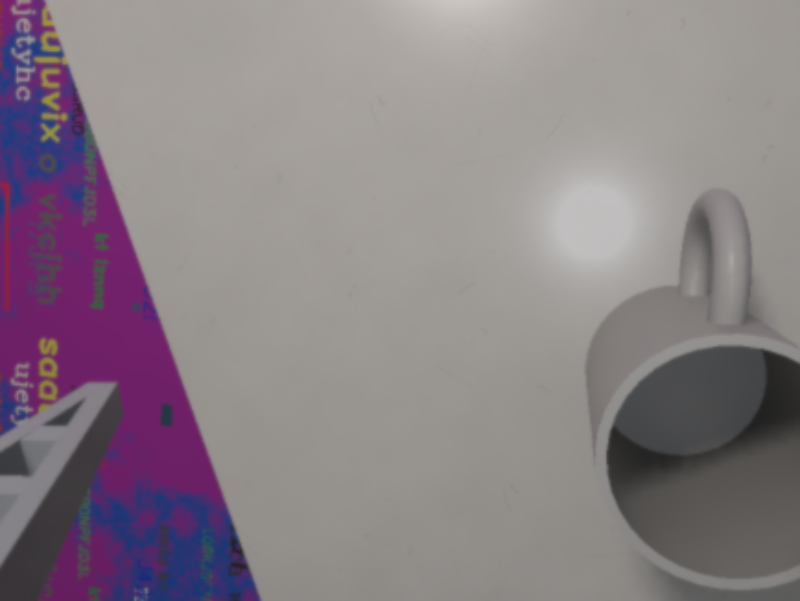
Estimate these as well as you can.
Compute the distance along the gripper's forward axis from the finger tips to the mug seen at column 716, row 424. Give it in m. Leave out the unit.

0.142

Left/right offset of the mug seen at column 716, row 424 with respect to the end effector (m)? Leave out the unit. Count right as positive.

0.110

Question for the scene: gripper goes 0.1 m ahead in its facing direction — is the point at column 784, row 561 still beyond it?

No

